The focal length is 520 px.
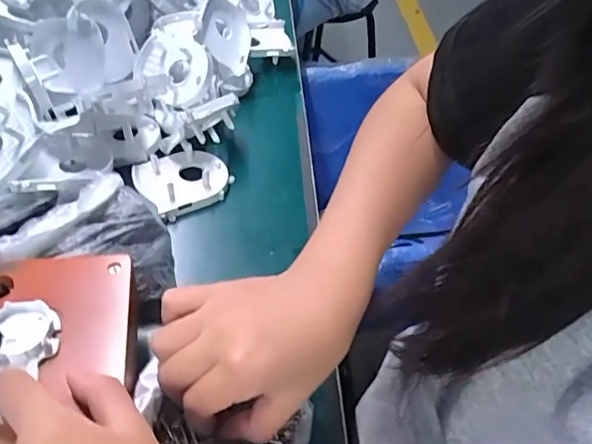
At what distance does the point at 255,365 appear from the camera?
260mm

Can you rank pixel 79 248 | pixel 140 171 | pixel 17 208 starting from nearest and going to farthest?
pixel 79 248, pixel 17 208, pixel 140 171

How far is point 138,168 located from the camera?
0.460 metres

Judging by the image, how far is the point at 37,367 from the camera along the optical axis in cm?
26.7

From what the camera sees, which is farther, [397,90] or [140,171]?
[140,171]

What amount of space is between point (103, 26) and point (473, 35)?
345 millimetres

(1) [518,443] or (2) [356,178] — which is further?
(2) [356,178]

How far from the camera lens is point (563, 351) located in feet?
0.839

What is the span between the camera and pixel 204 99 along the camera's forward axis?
0.495m

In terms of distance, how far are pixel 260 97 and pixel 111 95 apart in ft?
0.568

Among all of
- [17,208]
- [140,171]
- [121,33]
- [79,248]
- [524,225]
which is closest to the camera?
[524,225]

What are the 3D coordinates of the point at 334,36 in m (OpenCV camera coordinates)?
(0.115, -0.564, 1.599)

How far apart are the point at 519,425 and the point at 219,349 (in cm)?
15.5

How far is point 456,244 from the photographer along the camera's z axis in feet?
0.927

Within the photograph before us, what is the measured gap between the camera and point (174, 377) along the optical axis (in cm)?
28.0

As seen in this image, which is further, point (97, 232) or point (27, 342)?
point (97, 232)

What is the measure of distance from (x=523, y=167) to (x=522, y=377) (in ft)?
0.345

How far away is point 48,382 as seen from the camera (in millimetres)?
266

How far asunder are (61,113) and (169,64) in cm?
11.3

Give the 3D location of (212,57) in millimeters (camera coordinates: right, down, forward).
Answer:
(-82, -162, 508)

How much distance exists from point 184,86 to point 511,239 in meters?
0.344

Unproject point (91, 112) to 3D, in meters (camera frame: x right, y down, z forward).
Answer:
(-0.162, -0.087, 0.405)

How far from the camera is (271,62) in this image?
0.595m
